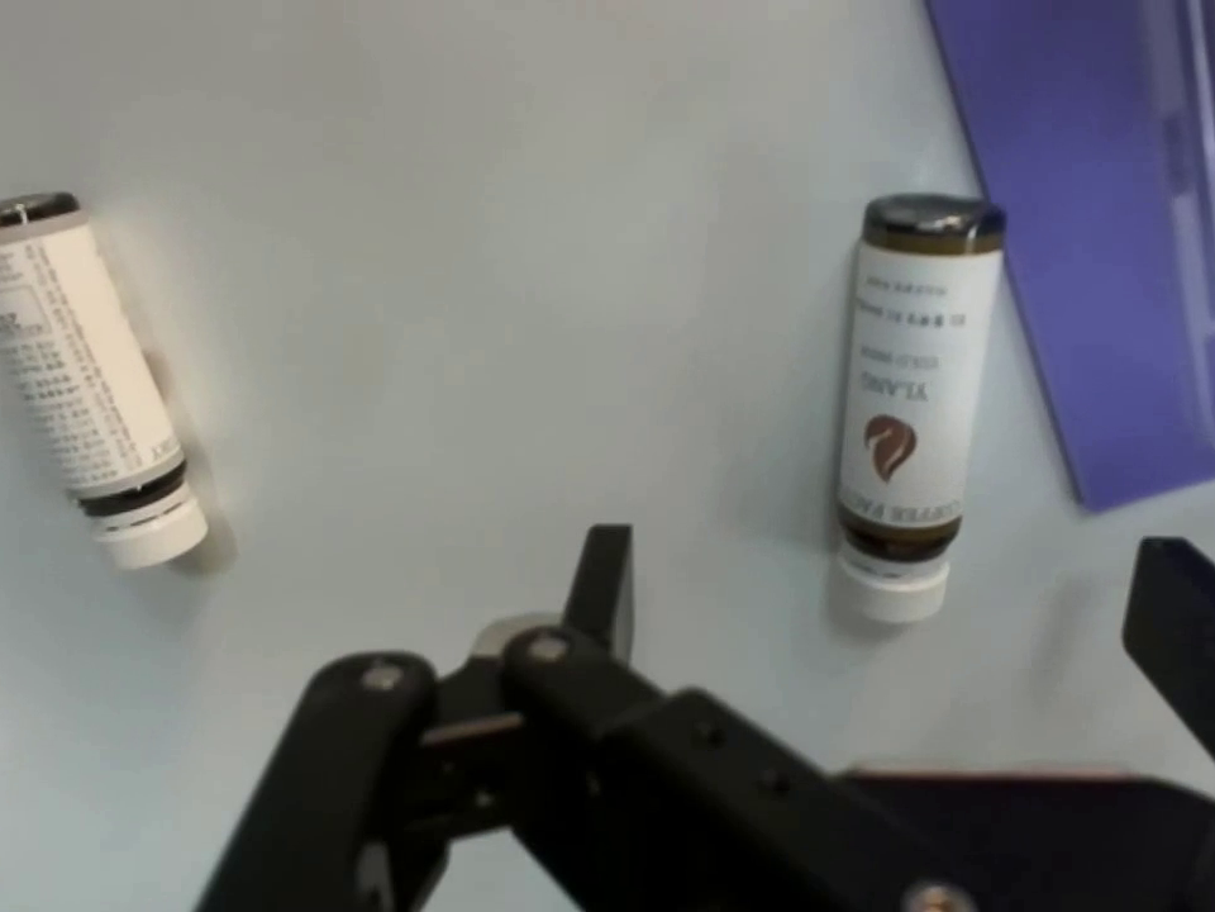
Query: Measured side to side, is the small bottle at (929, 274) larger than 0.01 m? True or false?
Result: True
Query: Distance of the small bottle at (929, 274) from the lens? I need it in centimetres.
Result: 15.3 cm, roughly.
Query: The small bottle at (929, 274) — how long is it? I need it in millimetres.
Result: I make the small bottle at (929, 274) about 84 mm.
